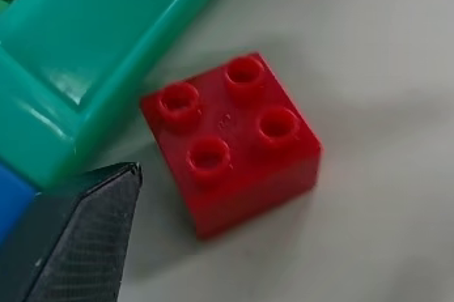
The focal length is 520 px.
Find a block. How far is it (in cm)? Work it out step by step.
Pixel: (241, 149)
Endpoints: (206, 71), (267, 209)
Span in the image = √((267 − 206)² + (209 − 71)²) = 151 px
Actual span ≈ 3.5 cm
Distance from the camera = focal length × actual span ÷ span in the image = 520 × 3.5 ÷ 151 = 12.1 cm
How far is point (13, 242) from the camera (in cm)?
6.7
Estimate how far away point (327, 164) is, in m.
0.129
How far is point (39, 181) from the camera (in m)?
0.096
